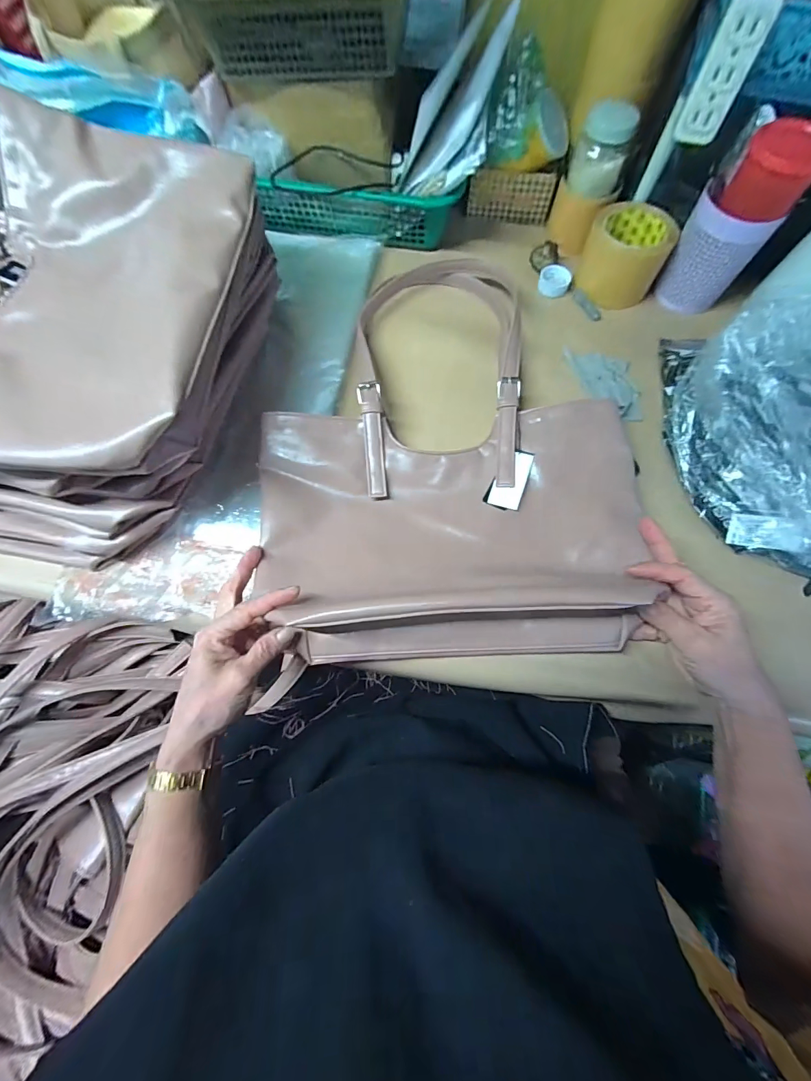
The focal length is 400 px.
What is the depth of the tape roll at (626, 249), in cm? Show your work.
Edge pixels: (651, 205), (593, 304)
Actual size ≈ 15.1 cm
Size in pixels = √((651 - 593)² + (304 - 205)²) = 115 px
Distance from the camera = focal length × actual size / size in pixels = 400 × 15.1 / 115 = 52.5 cm
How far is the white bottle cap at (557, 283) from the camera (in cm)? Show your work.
Edge pixels: (555, 264), (555, 298)
Actual size ≈ 4.8 cm
Size in pixels = 298 - 264 = 34 px
Distance from the camera = focal length × actual size / size in pixels = 400 × 4.8 / 34 = 56.5 cm
